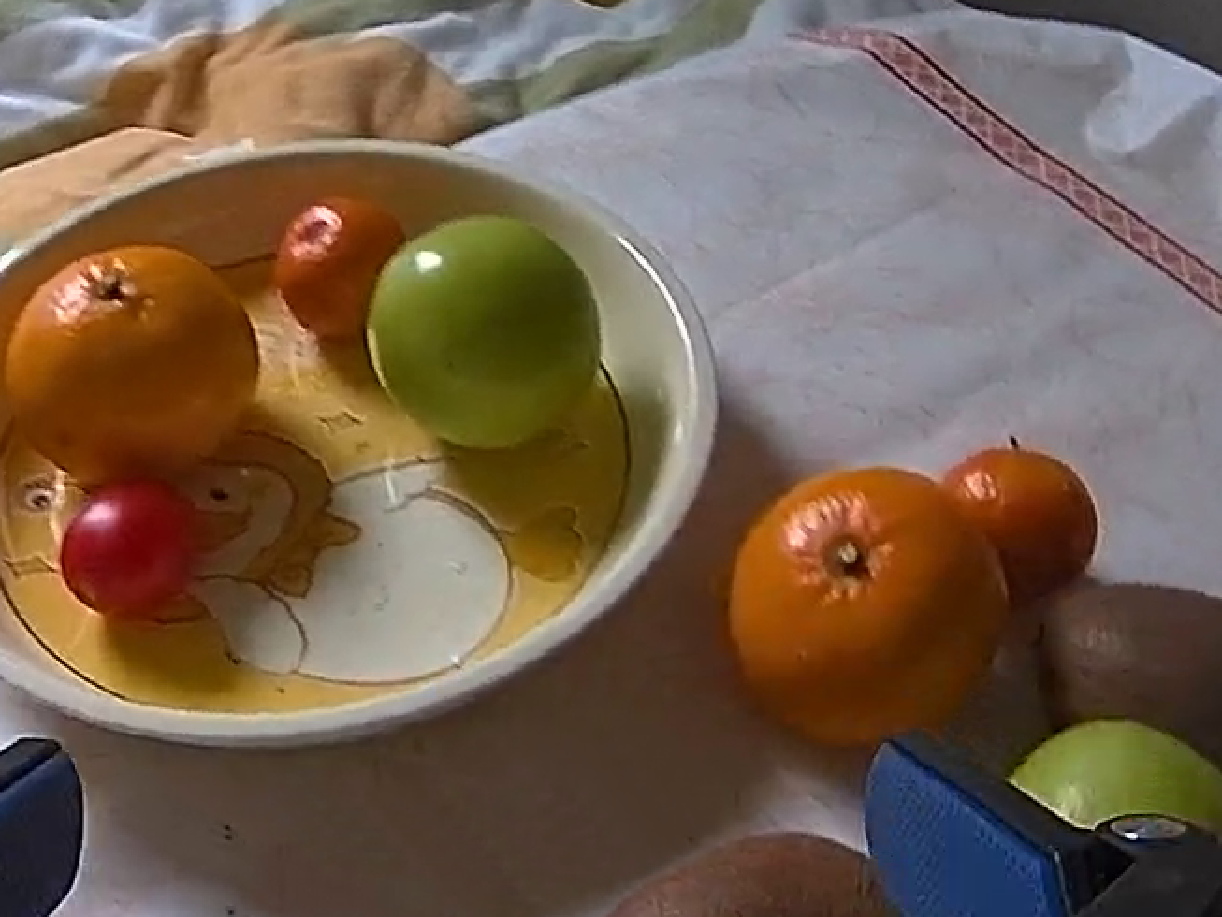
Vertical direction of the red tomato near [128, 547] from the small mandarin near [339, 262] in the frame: down
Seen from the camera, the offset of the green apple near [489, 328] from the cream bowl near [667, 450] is 4.2 cm left, 2.8 cm up and 0.3 cm back.
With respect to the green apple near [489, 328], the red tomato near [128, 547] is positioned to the left in the frame.
